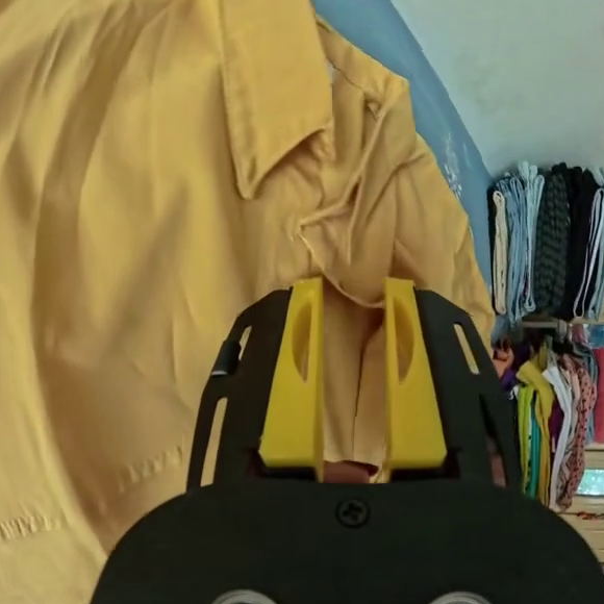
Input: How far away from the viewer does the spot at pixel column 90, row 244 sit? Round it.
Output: 0.10 metres
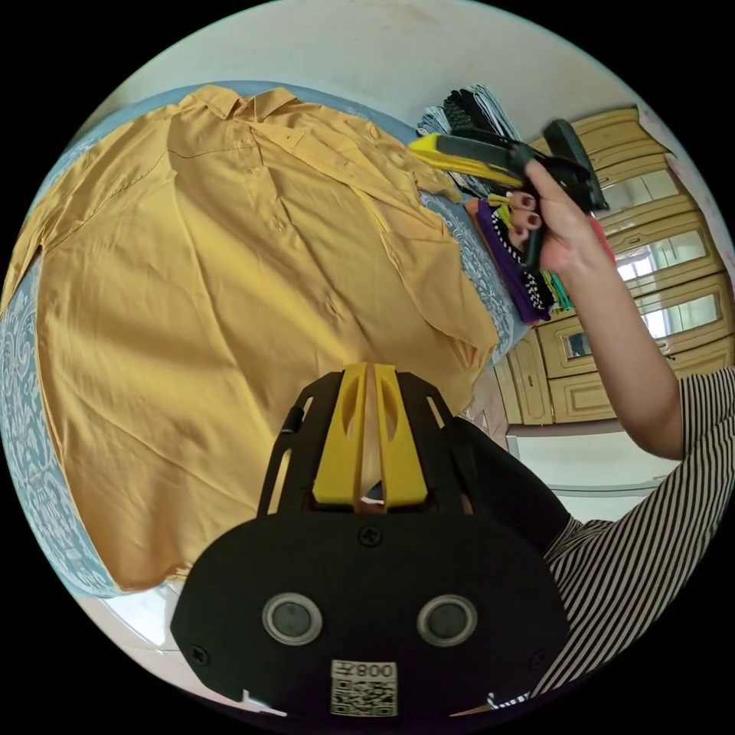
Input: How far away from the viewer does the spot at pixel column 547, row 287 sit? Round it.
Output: 0.47 metres
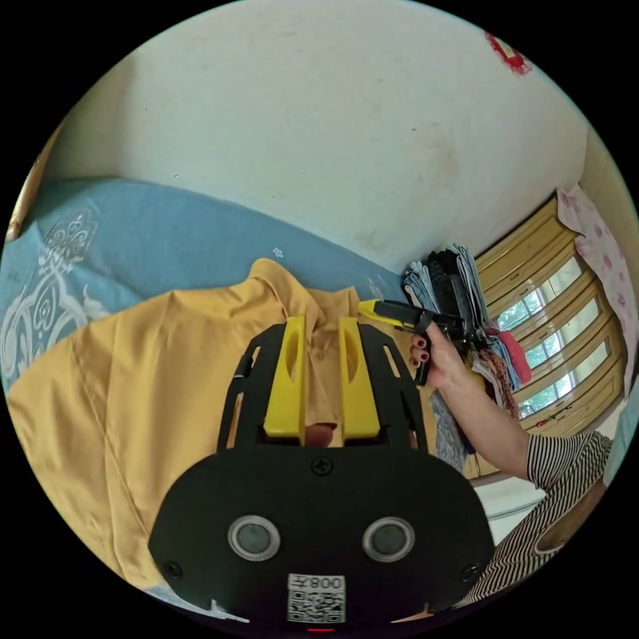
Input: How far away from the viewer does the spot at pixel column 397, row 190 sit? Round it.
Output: 0.50 metres
